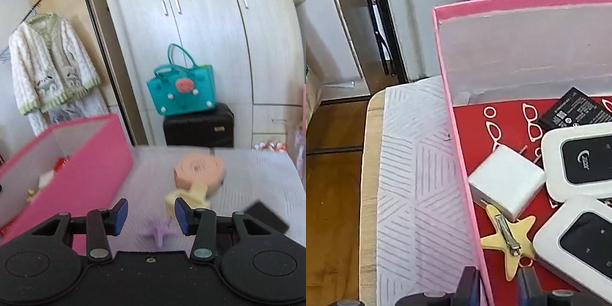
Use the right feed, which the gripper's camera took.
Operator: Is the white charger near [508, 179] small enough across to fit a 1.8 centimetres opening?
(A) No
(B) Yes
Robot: (A)
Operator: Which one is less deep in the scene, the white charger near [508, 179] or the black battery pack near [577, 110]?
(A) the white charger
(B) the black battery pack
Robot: (A)
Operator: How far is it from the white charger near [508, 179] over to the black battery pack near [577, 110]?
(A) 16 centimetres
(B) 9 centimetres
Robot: (B)
